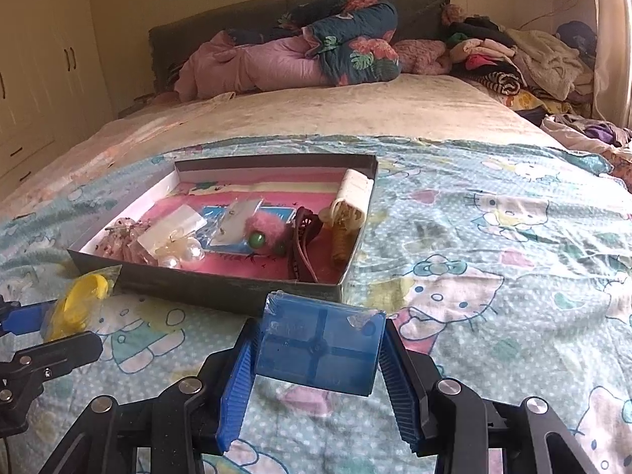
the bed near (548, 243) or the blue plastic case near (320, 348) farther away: The bed
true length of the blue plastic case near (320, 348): 4 cm
